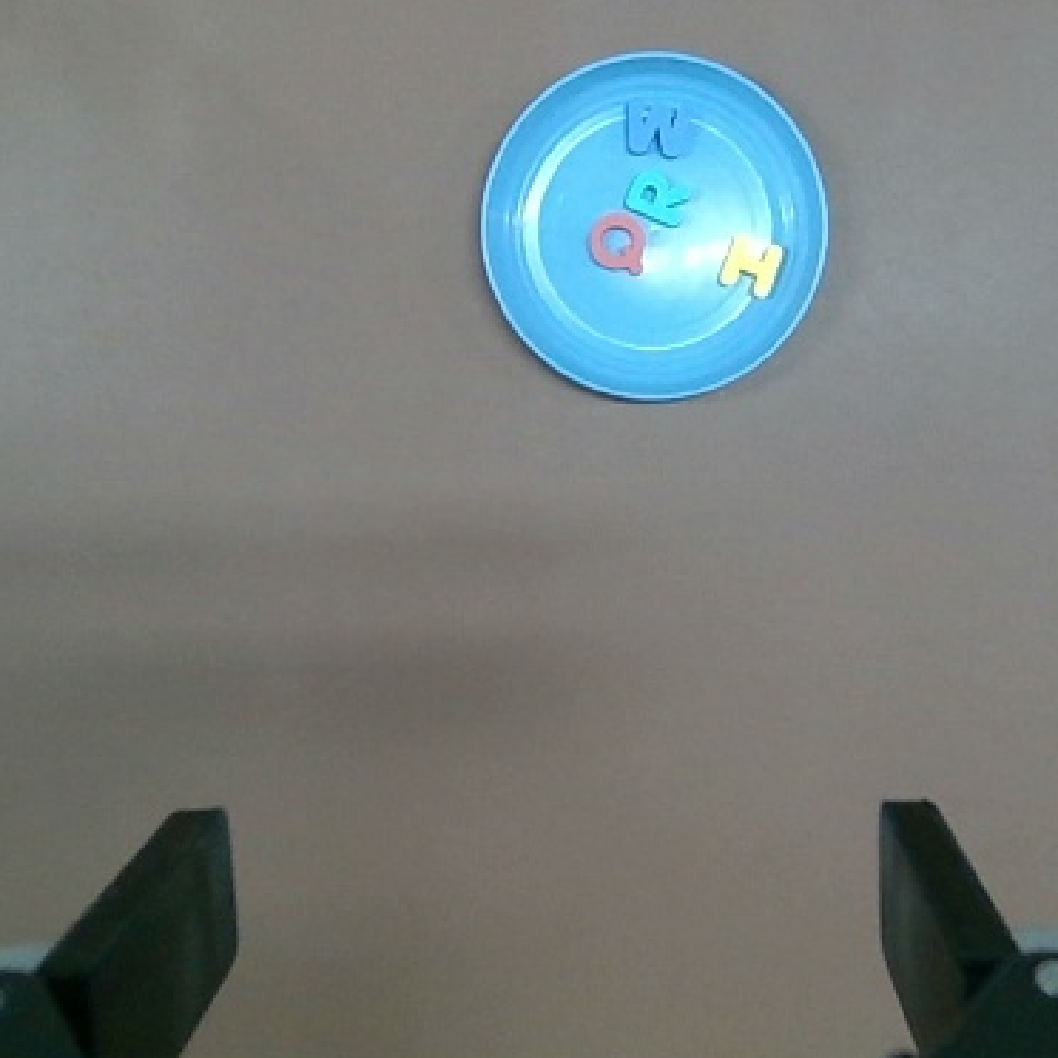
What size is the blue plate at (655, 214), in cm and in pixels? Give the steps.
True span ≈ 19.8 cm
Opposite edges: (654, 55), (654, 399)
Apparent span = 399 − 55 = 344 px
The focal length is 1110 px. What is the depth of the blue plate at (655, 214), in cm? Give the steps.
Depth = focal length × true span / apparent span = 1110 × 19.8 / 344 = 63.9 cm
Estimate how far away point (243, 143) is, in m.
0.656
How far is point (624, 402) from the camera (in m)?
0.655
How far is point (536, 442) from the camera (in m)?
0.657
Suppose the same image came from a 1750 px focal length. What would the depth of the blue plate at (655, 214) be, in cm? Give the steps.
Depth = focal length × true span / apparent span = 1750 × 19.8 / 344 = 100.7 cm
